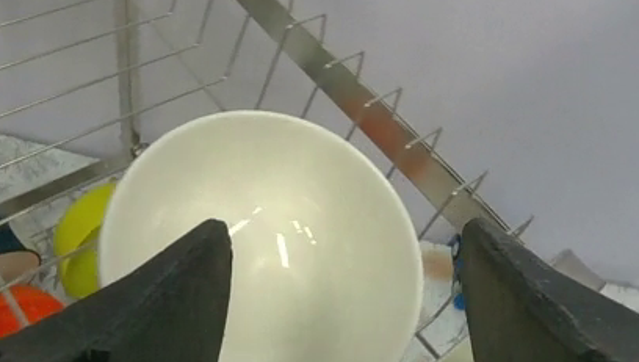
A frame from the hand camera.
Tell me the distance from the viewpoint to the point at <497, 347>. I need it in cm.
~11.4 centimetres
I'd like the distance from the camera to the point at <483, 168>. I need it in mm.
~669 millimetres
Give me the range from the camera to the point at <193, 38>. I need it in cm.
~58.0 centimetres
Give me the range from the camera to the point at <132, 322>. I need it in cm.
~8.9 centimetres
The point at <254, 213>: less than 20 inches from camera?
yes
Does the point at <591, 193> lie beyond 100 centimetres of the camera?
no
